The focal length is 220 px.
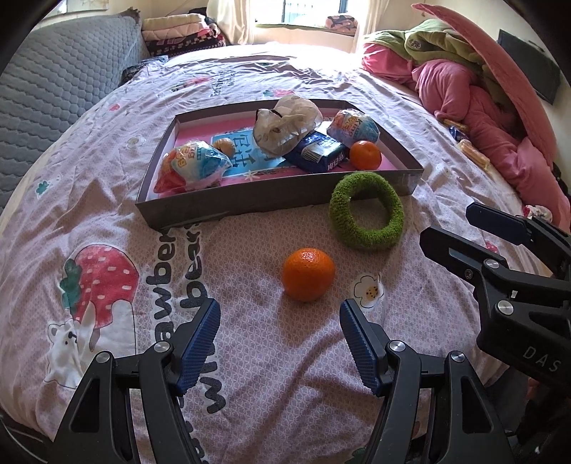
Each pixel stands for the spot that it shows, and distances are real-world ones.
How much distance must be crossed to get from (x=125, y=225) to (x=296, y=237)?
175 mm

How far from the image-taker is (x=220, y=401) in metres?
0.113

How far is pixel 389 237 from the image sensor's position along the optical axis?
0.557 feet

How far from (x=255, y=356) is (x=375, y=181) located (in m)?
0.174

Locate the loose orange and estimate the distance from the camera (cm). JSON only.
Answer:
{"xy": [308, 274], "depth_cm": 14.7}

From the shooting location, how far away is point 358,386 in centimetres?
11.7

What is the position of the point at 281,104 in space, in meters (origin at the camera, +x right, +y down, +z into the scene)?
(0.000, -0.160, 0.214)

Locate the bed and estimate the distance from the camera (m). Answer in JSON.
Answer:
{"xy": [250, 357], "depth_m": 0.134}

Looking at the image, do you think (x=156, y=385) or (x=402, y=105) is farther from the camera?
(x=402, y=105)

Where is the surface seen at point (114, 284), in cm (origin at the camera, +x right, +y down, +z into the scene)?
(-14.3, 3.4, 14.6)

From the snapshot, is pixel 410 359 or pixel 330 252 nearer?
pixel 410 359

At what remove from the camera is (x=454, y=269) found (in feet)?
0.279

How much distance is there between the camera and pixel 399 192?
0.224 m

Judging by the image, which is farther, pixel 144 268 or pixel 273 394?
pixel 144 268

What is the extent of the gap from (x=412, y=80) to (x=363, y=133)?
77.9 cm

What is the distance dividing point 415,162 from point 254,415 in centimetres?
29.1

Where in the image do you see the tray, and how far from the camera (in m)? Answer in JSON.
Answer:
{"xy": [250, 203], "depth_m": 0.193}

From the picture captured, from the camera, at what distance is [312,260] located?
0.151 meters

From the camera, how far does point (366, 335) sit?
0.268 feet

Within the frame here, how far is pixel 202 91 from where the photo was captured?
0.407 metres
